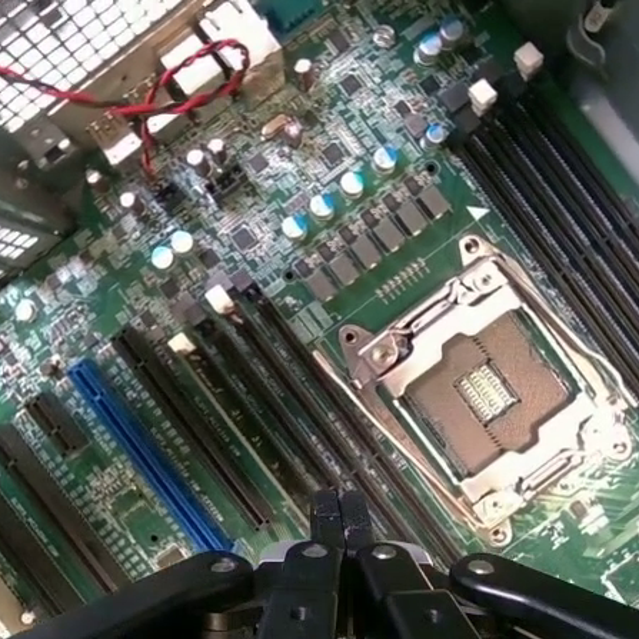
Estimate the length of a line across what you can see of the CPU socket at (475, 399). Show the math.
Actual size ≈ 7.4 cm
Endpoints: (412, 455), (561, 323)
Size in the image = √((561 − 412)² + (455 − 323)²) = 199 px
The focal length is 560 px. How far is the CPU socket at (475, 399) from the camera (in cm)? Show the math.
Distance = focal length × actual size / size in the image = 560 × 7.4 / 199 = 20.8 cm
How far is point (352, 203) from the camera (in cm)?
21.1
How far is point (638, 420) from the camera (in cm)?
20.9
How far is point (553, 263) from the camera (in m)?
0.21
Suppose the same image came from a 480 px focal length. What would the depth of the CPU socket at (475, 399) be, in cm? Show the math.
Distance = focal length × actual size / size in the image = 480 × 7.4 / 199 = 17.8 cm
